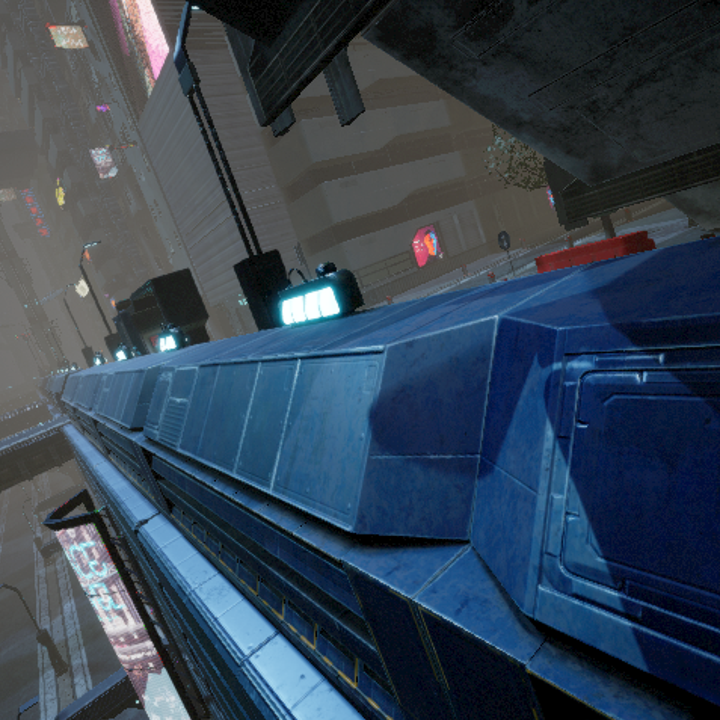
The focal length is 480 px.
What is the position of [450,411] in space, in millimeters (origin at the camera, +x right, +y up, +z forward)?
(412, -235, 2225)

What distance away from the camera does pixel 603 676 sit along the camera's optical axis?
135 centimetres

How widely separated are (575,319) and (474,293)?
1.43 metres

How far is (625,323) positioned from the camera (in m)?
1.48

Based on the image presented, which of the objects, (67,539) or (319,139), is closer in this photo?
(319,139)

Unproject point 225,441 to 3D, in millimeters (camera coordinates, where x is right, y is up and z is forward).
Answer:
(-1095, -660, 3911)

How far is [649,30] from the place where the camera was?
616cm

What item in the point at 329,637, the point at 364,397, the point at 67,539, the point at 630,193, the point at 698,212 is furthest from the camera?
the point at 67,539

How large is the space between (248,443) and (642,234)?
10556mm

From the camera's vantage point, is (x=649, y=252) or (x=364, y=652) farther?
(x=364, y=652)

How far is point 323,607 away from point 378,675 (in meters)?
0.49

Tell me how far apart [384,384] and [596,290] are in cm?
103

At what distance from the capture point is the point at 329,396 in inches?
109

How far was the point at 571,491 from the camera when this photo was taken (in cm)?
149

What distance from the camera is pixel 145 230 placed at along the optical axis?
45.3 m

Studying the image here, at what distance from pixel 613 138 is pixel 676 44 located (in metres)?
2.08

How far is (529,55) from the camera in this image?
6.76m

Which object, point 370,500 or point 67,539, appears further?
point 67,539

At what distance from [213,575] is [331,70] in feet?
23.3

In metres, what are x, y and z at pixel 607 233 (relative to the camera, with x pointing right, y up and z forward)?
(7.98, 4.10, 15.68)

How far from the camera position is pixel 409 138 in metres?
28.0

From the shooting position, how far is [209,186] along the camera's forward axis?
26180mm

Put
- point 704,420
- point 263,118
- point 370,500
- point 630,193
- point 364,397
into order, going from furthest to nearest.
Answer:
point 630,193
point 263,118
point 364,397
point 370,500
point 704,420
